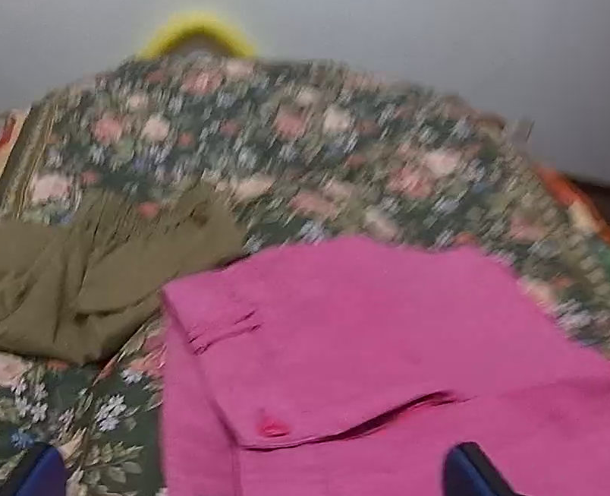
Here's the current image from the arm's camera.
Of the point at <444, 393> and the point at <609, 184>, is the latter farther from the camera?
Answer: Yes.
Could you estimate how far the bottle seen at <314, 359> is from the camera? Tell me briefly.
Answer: I can't tell, because I don't see any bottle.
Locate the floral bed cover and estimate the distance from the camera (metres).
Answer: <291, 131>, 0.668 metres
Which is nearest the camera out of the point at <265, 298> and the point at <505, 52>? Tell me briefly.
Answer: I'd say the point at <265, 298>.
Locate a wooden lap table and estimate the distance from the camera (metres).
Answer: I'd need a view that shows the wooden lap table, and this one doesn't.
Checking: how far is the crumpled olive garment seen at <86, 275> from my camera right now? Tell me briefly.
Answer: About 0.418 metres from the camera.
